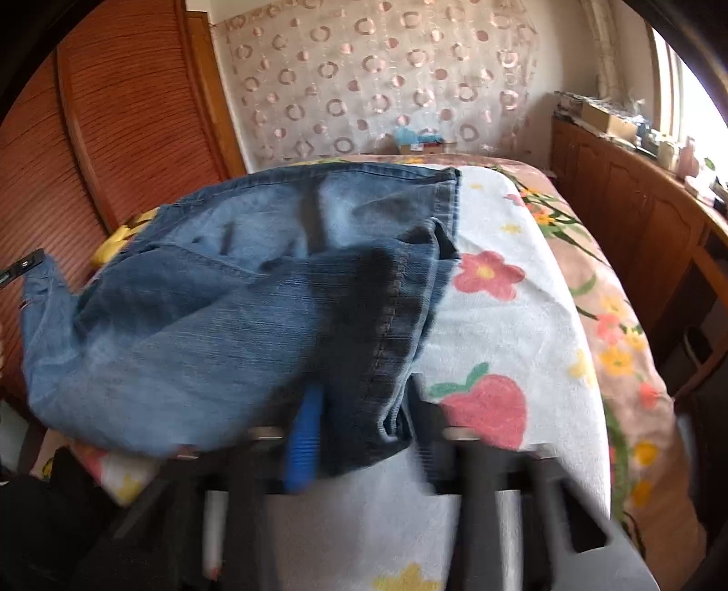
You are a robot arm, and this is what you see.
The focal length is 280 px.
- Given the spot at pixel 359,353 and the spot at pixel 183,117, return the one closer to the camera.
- The spot at pixel 359,353
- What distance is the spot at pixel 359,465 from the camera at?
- 4.3 inches
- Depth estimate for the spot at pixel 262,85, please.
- 61.0 inches
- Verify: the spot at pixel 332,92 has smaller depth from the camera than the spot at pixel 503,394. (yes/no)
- No
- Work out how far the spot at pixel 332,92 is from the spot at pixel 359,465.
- 87.5 inches
